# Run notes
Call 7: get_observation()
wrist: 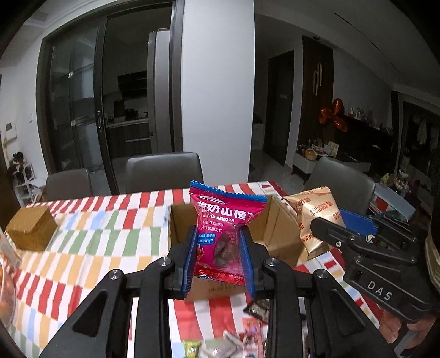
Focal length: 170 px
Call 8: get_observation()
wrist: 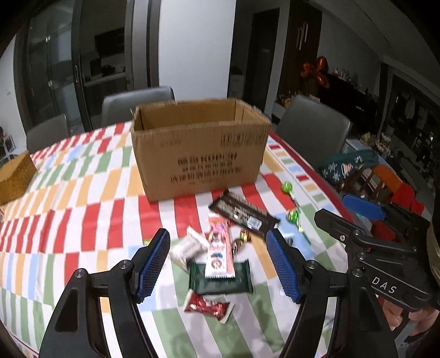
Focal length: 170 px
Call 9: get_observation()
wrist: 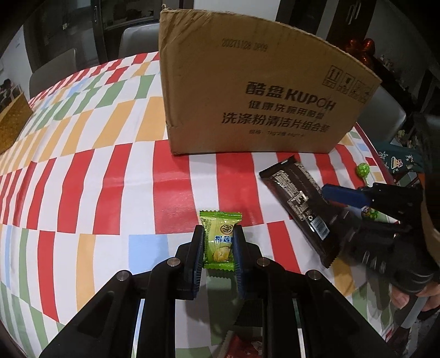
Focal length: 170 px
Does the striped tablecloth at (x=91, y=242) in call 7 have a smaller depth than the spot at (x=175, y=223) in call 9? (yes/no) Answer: No.
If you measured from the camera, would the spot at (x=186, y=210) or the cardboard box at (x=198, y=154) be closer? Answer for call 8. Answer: cardboard box at (x=198, y=154)
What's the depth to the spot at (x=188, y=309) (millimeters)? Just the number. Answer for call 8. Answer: 177
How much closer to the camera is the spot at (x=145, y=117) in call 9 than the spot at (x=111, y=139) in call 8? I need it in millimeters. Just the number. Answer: 280
